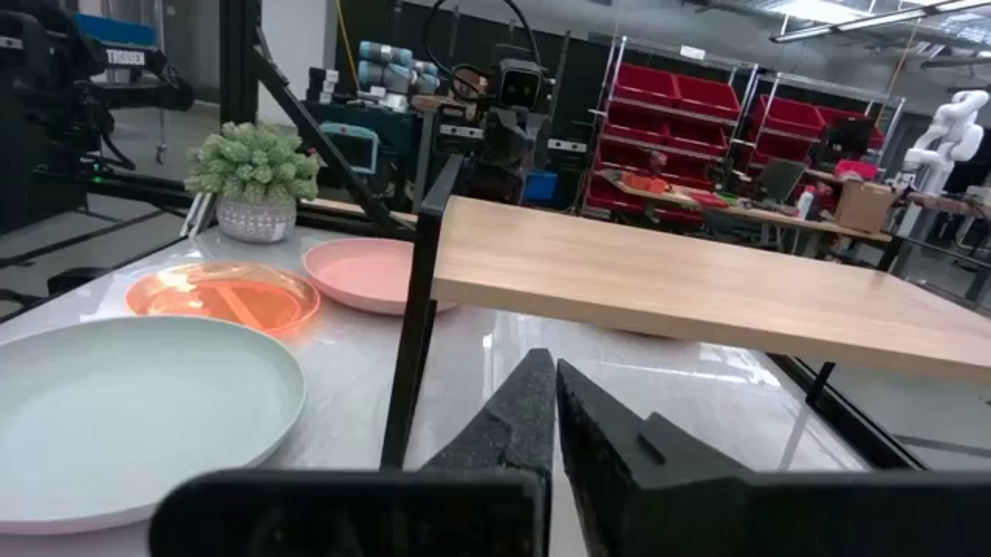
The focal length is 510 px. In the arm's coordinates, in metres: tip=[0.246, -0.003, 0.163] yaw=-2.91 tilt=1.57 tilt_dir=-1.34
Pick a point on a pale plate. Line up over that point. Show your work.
Pale plate: pixel (149, 401)
Going straight down, the gripper lands: below the picture
Offset right in the picture ≈ -0.213 m
Offset up in the picture ≈ 0.183 m
Picture right, in the arm's axes = (cos(yaw), sin(yaw)) = (cos(-2.91), sin(-2.91)) = (-0.973, -0.230)
Picture up, in the arm's axes = (-sin(yaw), cos(yaw)) = (0.230, -0.973)
Move = offset right × picture right + offset up × picture up = -0.213 × (-0.973, -0.230) + 0.183 × (0.230, -0.973) = (0.249, -0.129) m
Target = tip + move = (0.246, -0.003) + (0.249, -0.129) = (0.495, -0.132) m
Distance to move = √(0.249² + (-0.129)²) = 0.280 m
Already lined up (within 0.02 m)? 0.280 ≥ 0.02, so no
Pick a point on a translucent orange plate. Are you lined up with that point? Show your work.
Translucent orange plate: pixel (253, 294)
Going straight down, the gripper lands: below the picture
Offset right in the picture ≈ -0.221 m
Offset up in the picture ≈ 0.351 m
Picture right, in the arm's axes = (cos(yaw), sin(yaw)) = (cos(-2.91), sin(-2.91)) = (-0.973, -0.230)
Picture up, in the arm's axes = (-sin(yaw), cos(yaw)) = (0.230, -0.973)
Move = offset right × picture right + offset up × picture up = -0.221 × (-0.973, -0.230) + 0.351 × (0.230, -0.973) = (0.296, -0.291) m
Target = tip + move = (0.246, -0.003) + (0.296, -0.291) = (0.542, -0.294) m
Distance to move = √(0.296² + (-0.291)²) = 0.415 m
Lined up (within 0.02 m)? 0.415 ≥ 0.02, so no
